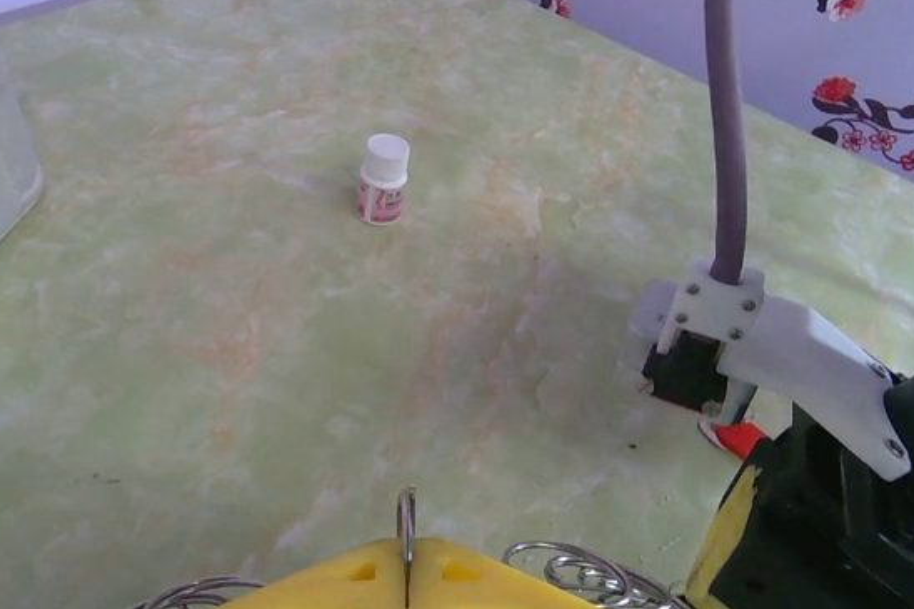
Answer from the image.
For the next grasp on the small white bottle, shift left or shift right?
left
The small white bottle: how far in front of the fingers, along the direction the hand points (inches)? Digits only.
12.3
